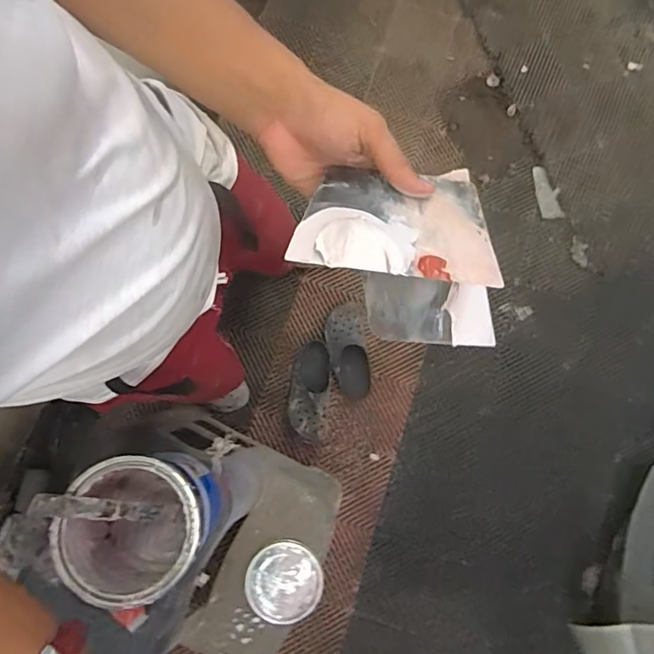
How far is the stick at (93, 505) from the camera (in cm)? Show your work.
Edges: (28, 505), (162, 510)
True size ≈ 16.7 cm
Apparent size = sqrt((162 - 28)^2 + (510 - 505)^2) = 134 px
Focal length ≈ 510 px
Distance from the camera = focal length * true size / apparent size = 510 * 16.7 / 134 = 63.6 cm
